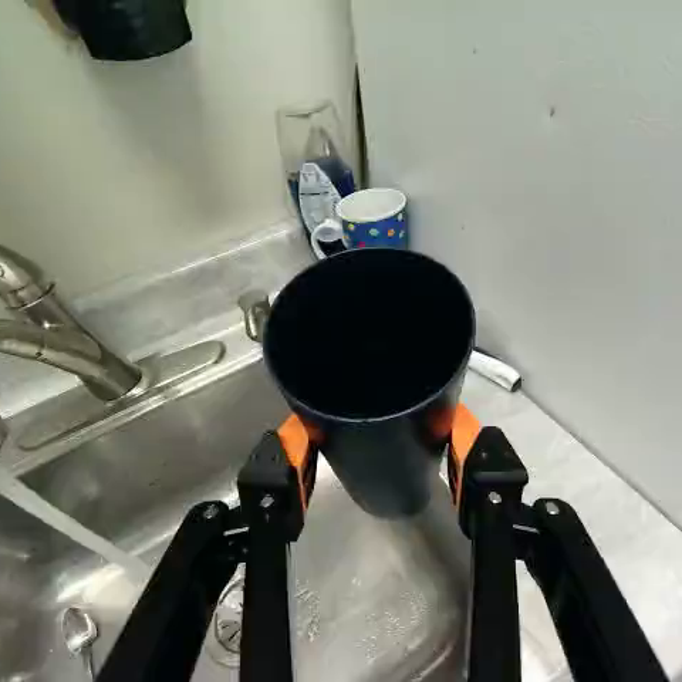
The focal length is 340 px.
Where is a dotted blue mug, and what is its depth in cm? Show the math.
Position in the image: (370, 219)
Opposite edges: (318, 226), (405, 216)
Size in the image = √((405 − 318)² + (226 − 216)²) = 88 px
Real size ≈ 11.3 cm
Distance = focal length × real size / size in the image = 340 × 11.3 / 88 = 43.7 cm
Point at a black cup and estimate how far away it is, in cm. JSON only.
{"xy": [370, 337], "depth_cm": 18.3}
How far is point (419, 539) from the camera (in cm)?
46.6
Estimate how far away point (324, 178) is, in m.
0.44
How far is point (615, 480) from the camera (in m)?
0.31
